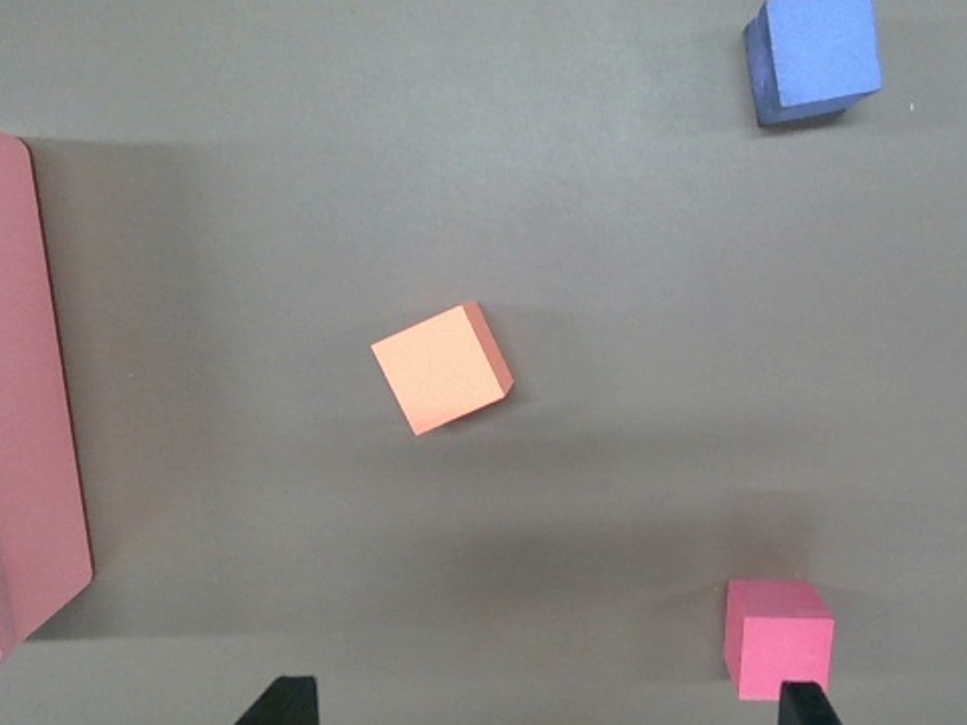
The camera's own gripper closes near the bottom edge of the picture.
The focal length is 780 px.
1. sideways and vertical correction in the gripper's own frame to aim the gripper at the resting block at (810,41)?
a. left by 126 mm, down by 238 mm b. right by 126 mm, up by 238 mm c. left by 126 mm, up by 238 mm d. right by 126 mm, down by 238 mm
b
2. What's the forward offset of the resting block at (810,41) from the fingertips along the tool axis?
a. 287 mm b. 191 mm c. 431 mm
a
